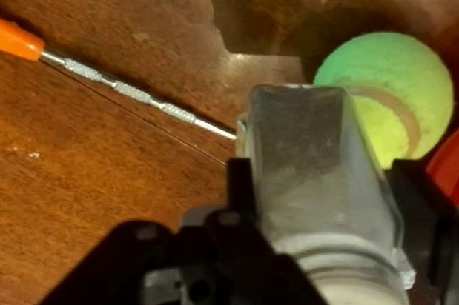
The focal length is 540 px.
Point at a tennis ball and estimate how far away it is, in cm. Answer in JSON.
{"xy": [388, 70], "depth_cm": 22.6}
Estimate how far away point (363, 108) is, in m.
0.229
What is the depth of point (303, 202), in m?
0.152
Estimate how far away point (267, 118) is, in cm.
18.3
